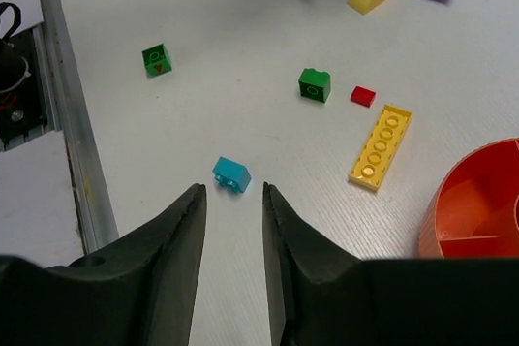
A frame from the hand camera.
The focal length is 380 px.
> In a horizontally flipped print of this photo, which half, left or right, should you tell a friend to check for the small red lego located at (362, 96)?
Left.
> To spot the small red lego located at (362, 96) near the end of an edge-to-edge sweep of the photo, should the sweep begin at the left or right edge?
Left.
